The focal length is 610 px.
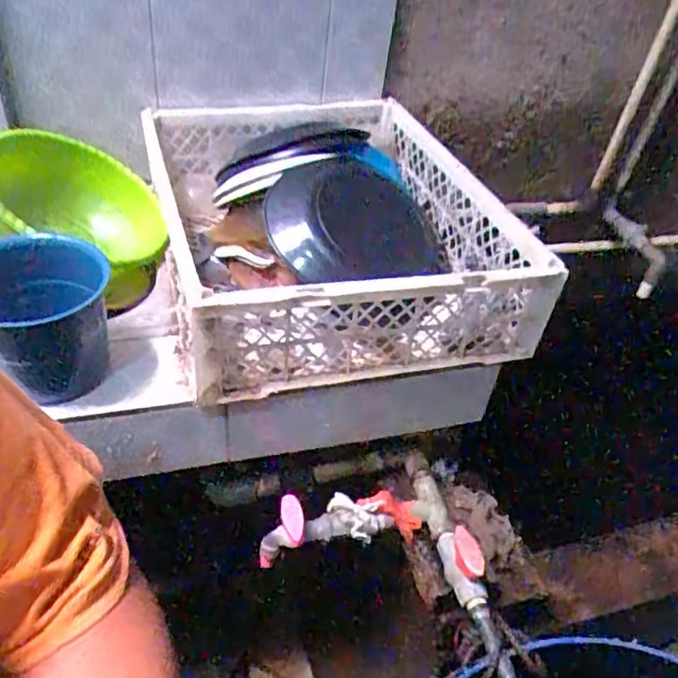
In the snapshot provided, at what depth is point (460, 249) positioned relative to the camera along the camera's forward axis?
81.3cm

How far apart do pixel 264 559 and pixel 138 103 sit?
636mm

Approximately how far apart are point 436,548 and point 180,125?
0.66 meters

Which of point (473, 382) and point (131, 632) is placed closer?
point (131, 632)

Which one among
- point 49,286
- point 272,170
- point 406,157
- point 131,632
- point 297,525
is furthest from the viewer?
point 406,157

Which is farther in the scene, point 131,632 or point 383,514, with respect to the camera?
point 383,514

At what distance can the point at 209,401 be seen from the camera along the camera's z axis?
62.4cm

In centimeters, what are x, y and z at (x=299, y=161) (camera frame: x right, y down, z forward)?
(-5.0, -22.4, 76.9)

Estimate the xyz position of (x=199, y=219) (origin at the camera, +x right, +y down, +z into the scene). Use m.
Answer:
(-0.201, -0.171, 0.879)

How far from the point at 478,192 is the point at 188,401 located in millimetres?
432

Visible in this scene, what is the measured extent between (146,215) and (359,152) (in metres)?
0.30

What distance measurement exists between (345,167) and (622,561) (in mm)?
673

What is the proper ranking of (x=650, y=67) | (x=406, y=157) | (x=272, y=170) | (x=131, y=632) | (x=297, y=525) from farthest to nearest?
(x=650, y=67) → (x=406, y=157) → (x=272, y=170) → (x=297, y=525) → (x=131, y=632)

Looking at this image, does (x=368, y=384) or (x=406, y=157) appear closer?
(x=368, y=384)

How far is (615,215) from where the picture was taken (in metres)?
1.31

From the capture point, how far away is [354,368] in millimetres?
670

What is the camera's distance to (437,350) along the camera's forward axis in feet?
2.31

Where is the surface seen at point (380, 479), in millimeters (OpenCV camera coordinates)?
(53, 179, 780)

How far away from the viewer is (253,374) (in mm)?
634

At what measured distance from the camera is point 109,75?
0.84 m

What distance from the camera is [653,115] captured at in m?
1.19

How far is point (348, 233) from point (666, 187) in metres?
0.83

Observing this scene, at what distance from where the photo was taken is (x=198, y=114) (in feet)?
2.96
